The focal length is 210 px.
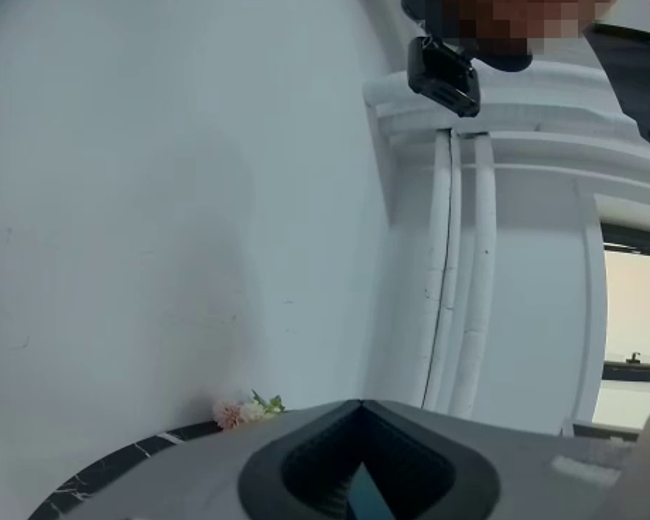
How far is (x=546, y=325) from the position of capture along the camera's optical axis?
0.572m

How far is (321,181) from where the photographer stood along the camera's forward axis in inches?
25.40

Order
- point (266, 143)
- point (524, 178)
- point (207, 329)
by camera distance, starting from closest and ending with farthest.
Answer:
point (207, 329)
point (266, 143)
point (524, 178)

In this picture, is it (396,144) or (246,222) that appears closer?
(246,222)

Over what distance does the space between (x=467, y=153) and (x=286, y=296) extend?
1.073 metres

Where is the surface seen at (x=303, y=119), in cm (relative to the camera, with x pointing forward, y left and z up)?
(56.3, 6.9, 39.4)

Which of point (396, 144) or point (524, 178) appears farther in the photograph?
point (396, 144)

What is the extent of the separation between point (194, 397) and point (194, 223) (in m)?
0.320

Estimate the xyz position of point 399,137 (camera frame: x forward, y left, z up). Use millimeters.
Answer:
(1072, -384, 684)

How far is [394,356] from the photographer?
0.887 metres

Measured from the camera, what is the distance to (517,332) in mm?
632

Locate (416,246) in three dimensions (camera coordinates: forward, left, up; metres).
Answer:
(1.008, -0.451, 0.076)

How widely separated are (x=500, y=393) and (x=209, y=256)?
1096mm

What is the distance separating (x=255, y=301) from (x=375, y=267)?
0.646m

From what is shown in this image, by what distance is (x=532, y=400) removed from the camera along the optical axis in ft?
1.647

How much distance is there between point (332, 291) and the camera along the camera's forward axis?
0.706 meters

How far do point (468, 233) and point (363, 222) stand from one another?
464mm

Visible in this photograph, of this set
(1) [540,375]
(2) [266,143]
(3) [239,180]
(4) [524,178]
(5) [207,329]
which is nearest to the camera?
(5) [207,329]

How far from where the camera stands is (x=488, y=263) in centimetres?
62.9

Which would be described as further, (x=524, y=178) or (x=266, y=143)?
(x=524, y=178)

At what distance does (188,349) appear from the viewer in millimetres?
339

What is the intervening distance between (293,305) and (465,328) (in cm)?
58.4

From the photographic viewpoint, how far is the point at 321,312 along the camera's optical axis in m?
0.656
